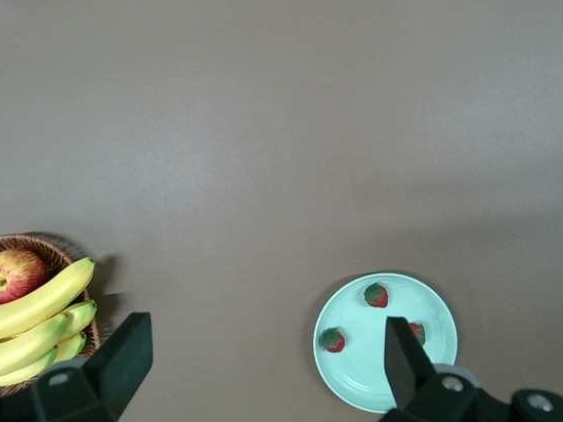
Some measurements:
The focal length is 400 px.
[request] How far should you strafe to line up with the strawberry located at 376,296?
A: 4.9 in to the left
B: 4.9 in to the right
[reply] B
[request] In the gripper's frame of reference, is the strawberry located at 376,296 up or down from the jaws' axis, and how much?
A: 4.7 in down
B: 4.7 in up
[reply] A
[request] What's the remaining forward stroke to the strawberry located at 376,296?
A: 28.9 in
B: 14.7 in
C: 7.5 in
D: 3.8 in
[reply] B
